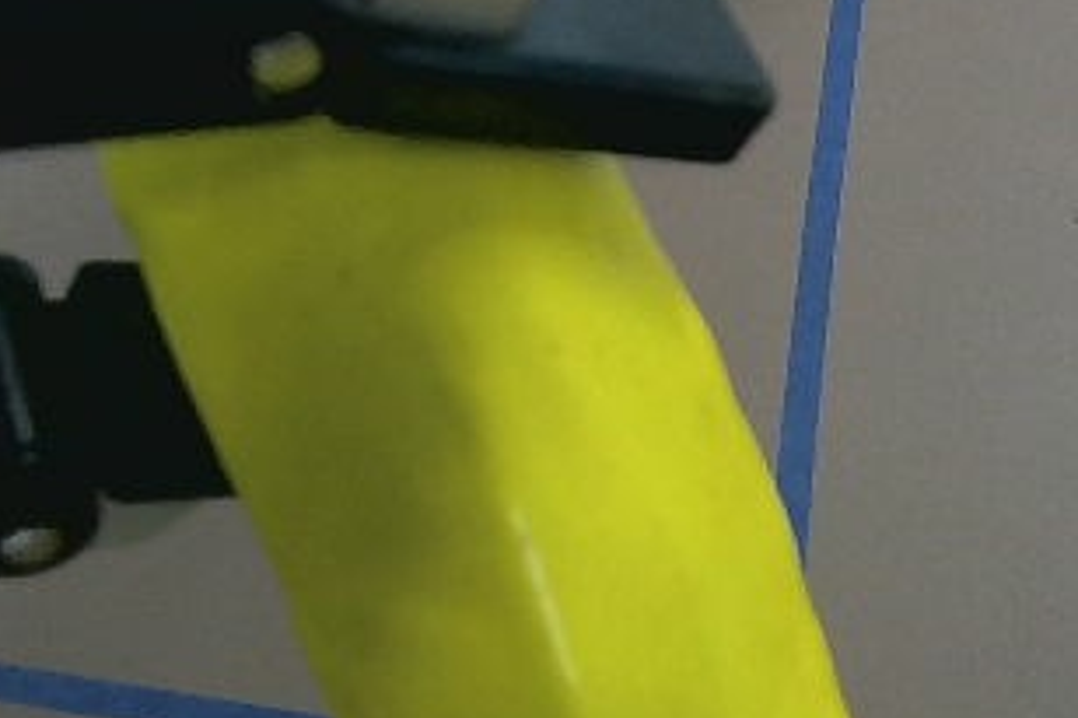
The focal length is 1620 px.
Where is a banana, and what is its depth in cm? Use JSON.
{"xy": [442, 344], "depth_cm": 12.0}
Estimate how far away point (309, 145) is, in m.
0.124
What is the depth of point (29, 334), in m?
0.145
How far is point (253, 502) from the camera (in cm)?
12.8
